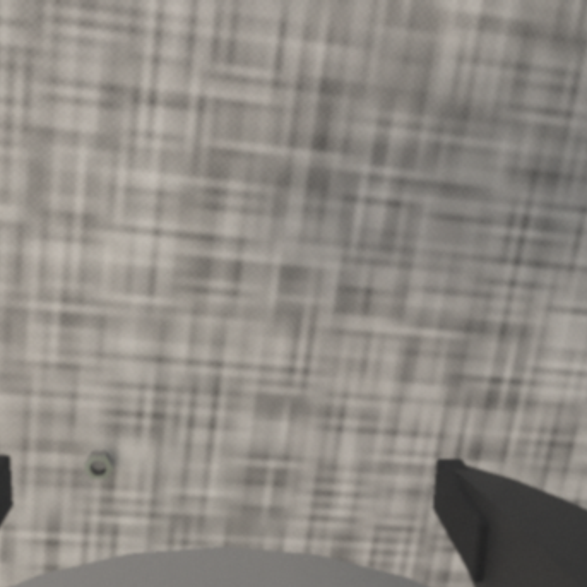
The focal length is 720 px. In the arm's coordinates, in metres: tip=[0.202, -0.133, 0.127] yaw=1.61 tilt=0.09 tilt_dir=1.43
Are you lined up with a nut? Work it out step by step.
Nut: at (96, 473)
Where the gripper would land: (197, 329)
Offset right in the image ≈ -0.038 m
Offset up in the image ≈ -0.056 m
Image right, in the arm's axes = (cos(yaw), sin(yaw)) = (cos(1.61), sin(1.61)) = (-0.039, 0.999)
Image up, in the arm's axes = (-sin(yaw), cos(yaw)) = (-0.999, -0.039)
Move = offset right · image right + offset up · image up = -0.038 · (-0.039, 0.999) + (-0.056) · (-0.999, -0.039) = (0.057, -0.036) m
Goal = tip + move = (0.202, -0.133) + (0.057, -0.036) = (0.259, -0.169) m
Distance to move = √(0.057² + (-0.036)²) = 0.067 m
Lined up (within 0.02 m)? 0.067 ≥ 0.02, so no
